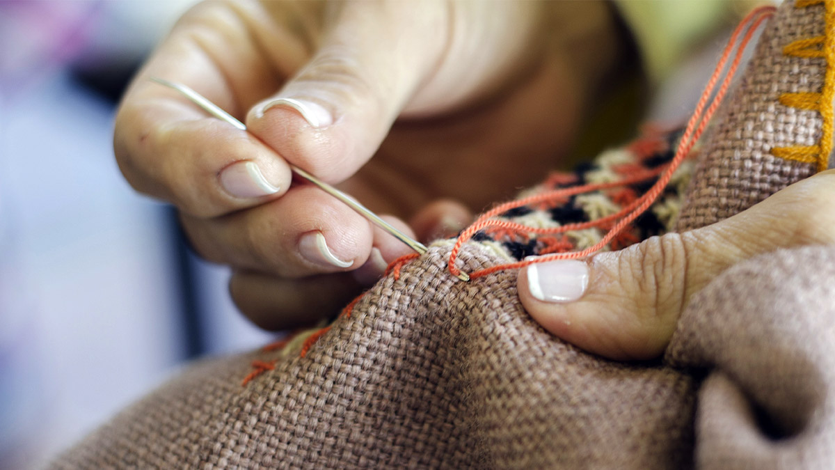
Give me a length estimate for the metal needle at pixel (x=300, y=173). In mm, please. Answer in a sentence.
The longest visible dimension of the metal needle at pixel (x=300, y=173) is 50 mm.

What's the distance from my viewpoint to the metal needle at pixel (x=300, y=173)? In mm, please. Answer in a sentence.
Relative to the camera, the metal needle at pixel (x=300, y=173) sits at a depth of 105 mm.

